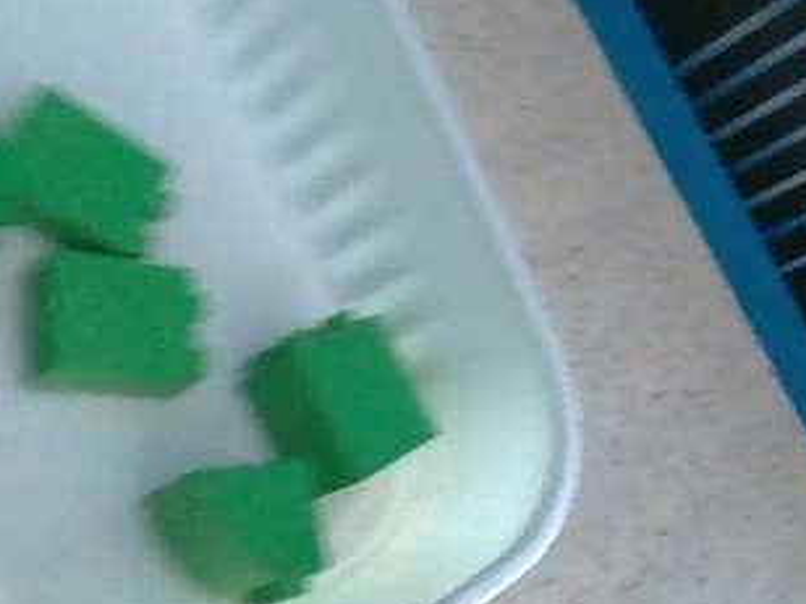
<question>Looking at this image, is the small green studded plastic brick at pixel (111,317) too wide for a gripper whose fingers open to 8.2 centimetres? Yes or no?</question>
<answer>no</answer>
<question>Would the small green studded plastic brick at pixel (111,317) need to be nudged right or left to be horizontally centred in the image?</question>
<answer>right</answer>
